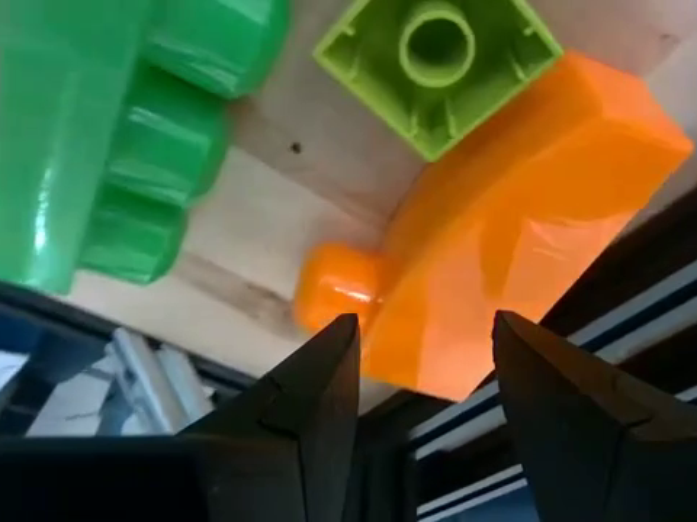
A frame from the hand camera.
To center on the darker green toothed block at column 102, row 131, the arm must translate left.
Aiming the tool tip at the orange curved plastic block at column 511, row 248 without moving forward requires 17 mm right and 21 mm up.
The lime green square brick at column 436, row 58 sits 89 mm from the camera.
